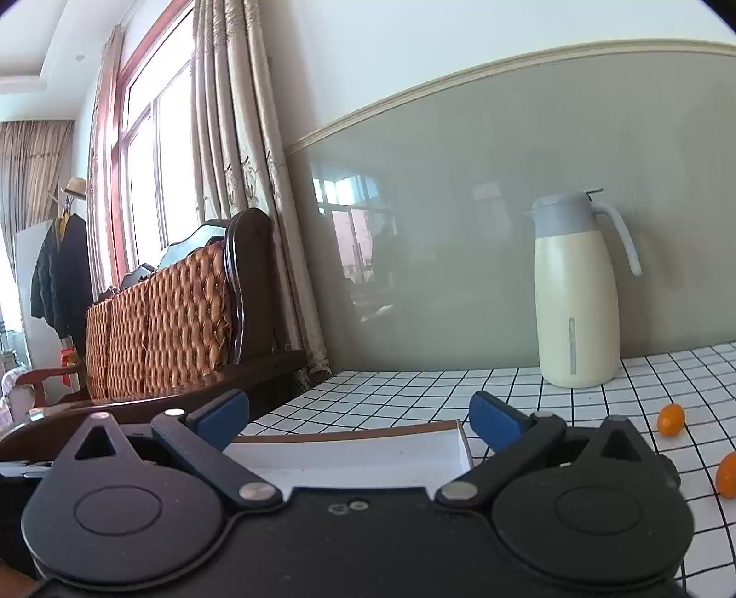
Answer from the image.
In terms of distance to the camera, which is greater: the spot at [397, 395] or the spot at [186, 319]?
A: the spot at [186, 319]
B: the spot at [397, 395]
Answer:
A
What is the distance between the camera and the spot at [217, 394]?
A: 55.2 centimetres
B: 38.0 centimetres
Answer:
A
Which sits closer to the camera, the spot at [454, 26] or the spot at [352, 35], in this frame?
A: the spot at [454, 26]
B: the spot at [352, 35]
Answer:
A
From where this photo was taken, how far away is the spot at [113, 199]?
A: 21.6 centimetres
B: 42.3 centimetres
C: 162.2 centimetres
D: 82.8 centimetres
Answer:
C
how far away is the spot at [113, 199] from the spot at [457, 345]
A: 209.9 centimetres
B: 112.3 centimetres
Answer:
A
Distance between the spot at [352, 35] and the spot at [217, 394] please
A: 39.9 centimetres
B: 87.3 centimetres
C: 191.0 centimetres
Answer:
B
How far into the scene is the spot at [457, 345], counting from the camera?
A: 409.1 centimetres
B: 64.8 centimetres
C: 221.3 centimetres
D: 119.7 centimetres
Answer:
B
